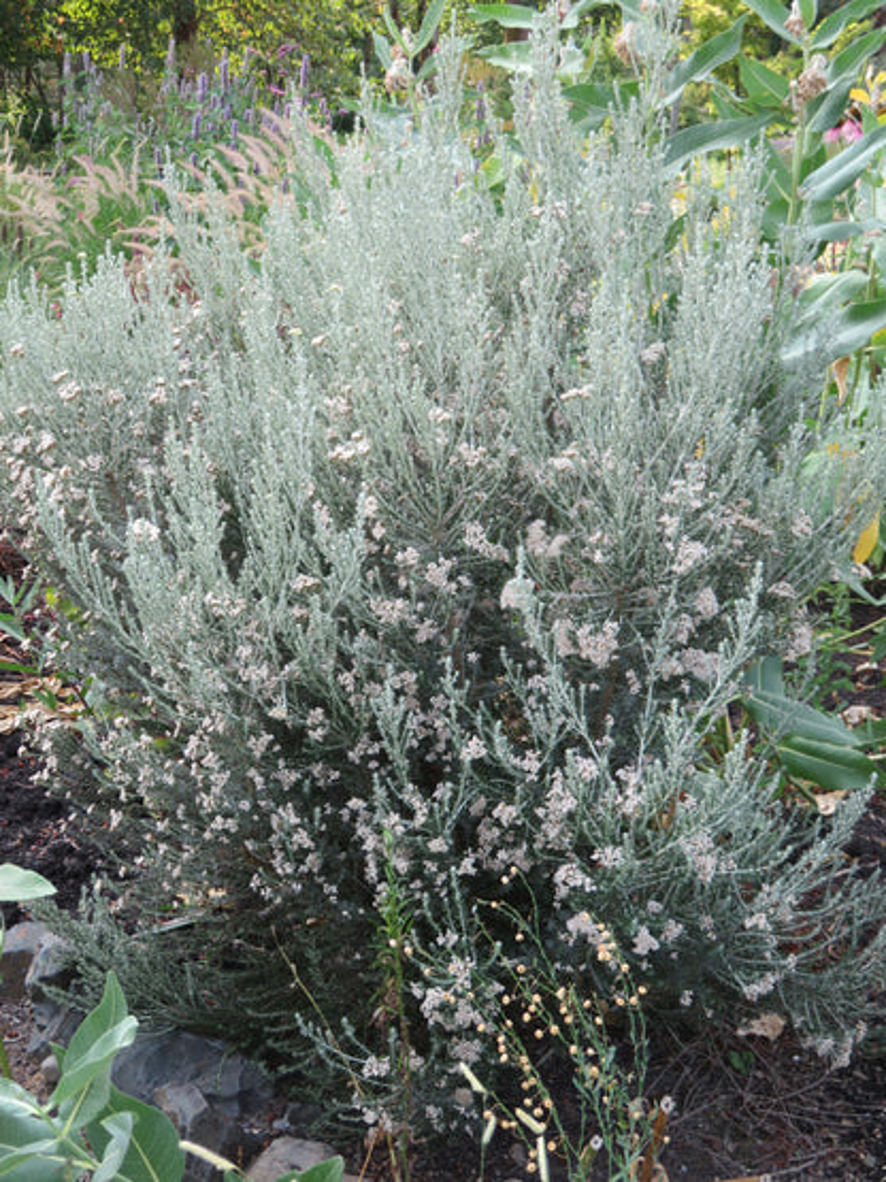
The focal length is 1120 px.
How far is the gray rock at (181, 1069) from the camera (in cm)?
222.1
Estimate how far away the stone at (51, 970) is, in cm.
247.7
